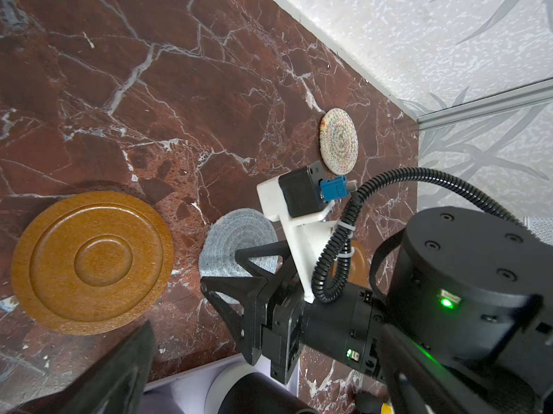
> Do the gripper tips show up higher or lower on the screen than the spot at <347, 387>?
higher
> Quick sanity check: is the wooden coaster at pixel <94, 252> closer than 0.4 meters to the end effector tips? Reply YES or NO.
YES
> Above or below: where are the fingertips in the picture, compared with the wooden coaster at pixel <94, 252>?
below
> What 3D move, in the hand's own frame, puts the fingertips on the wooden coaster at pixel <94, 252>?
left by 0.139 meters, down by 0.031 meters, forward by 0.097 meters
